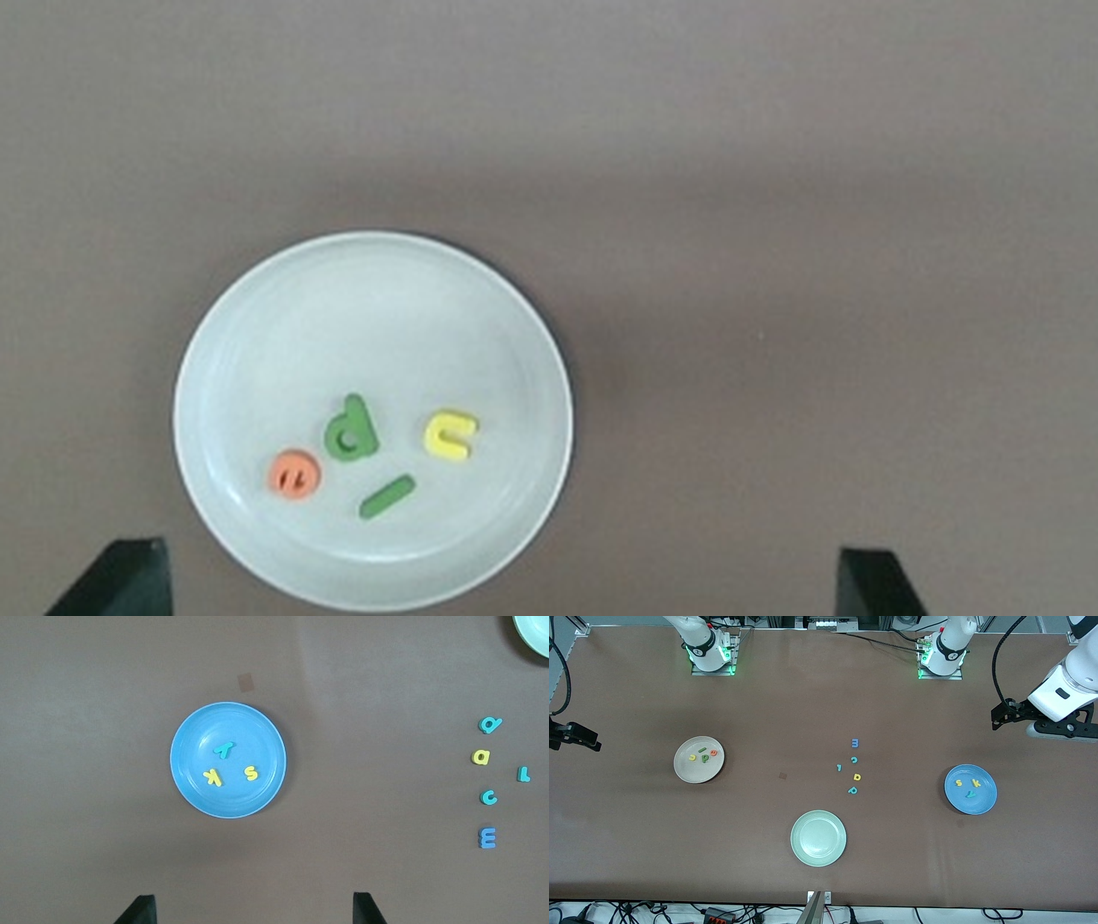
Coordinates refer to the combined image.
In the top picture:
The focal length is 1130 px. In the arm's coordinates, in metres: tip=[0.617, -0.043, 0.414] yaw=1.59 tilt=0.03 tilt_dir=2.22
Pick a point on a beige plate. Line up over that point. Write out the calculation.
Beige plate: pixel (304, 328)
Going straight down, the gripper lands at: (537, 198)
Gap right in the picture ≈ -0.119 m
Gap up in the picture ≈ -0.065 m
Picture right, in the arm's axes = (cos(yaw), sin(yaw)) = (cos(1.59), sin(1.59)) = (-0.019, 1.000)
Picture up, in the arm's axes = (-sin(yaw), cos(yaw)) = (-1.000, -0.019)
Move = gap right × picture right + gap up × picture up = -0.119 × (-0.019, 1.000) + (-0.065) × (-1.000, -0.019) = (0.067, -0.118) m
Goal = tip + move = (0.617, -0.043) + (0.067, -0.118) = (0.684, -0.161) m
Distance to move = √(0.067² + (-0.118)²) = 0.136 m
Lined up before moving (within 0.02 m)? 0.136 ≥ 0.02, so no
